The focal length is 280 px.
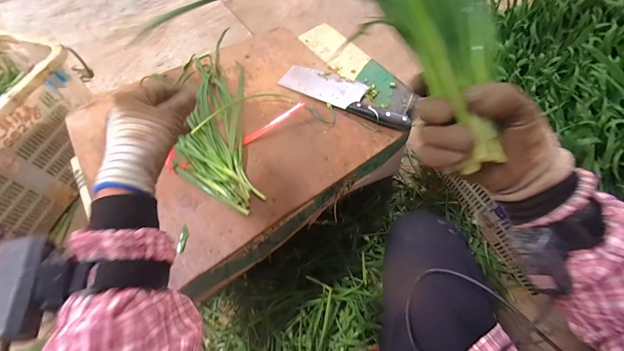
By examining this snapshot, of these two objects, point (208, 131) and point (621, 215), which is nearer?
point (621, 215)

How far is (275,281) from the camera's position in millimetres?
694

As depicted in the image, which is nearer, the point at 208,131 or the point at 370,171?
the point at 208,131

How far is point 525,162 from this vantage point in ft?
0.77

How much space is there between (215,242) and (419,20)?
39.2 centimetres

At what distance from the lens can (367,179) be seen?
65.3 centimetres

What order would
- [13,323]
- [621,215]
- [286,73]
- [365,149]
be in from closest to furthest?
[13,323], [621,215], [365,149], [286,73]

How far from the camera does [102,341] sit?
0.18m

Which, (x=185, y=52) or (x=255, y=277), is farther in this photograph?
(x=185, y=52)

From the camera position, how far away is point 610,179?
1.507ft

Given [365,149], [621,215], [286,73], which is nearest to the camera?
[621,215]

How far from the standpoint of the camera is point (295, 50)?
25.08 inches

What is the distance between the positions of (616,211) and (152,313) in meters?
0.41

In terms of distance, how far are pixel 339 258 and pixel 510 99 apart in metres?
0.55

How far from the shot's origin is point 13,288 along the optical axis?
0.19 metres

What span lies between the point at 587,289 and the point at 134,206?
0.43 meters

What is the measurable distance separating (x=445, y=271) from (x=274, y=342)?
42.7cm

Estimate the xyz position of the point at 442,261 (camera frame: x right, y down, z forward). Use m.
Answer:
(0.201, 0.133, 0.428)

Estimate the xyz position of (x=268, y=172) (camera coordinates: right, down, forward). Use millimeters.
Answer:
(-77, -6, 488)

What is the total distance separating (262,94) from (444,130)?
1.379 feet

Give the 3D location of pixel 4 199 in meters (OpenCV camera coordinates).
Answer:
(-0.792, 0.061, 0.712)

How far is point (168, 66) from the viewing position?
1.21 meters

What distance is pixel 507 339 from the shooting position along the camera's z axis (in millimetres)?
396
